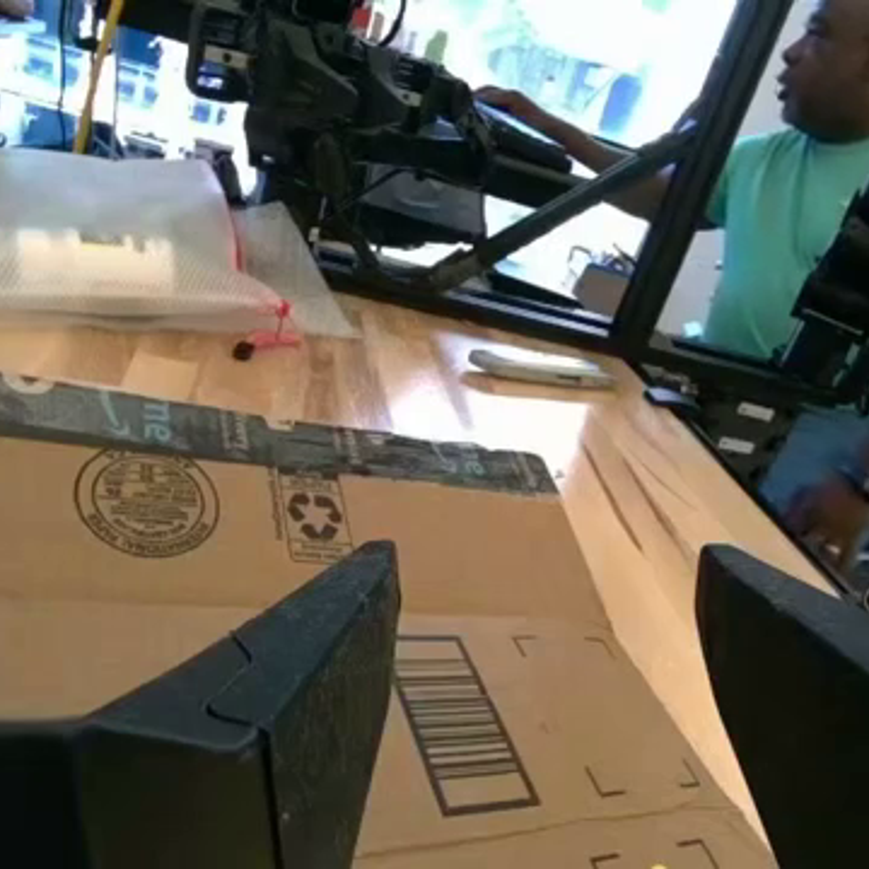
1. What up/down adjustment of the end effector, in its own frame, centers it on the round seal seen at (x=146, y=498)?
down 65 millimeters
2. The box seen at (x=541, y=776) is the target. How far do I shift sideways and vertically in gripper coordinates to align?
right 18 millimeters, down 140 millimeters
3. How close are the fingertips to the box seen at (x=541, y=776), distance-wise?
181 millimeters
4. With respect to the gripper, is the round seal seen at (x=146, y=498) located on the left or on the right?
left
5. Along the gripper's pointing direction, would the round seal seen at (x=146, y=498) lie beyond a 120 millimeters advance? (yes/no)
yes
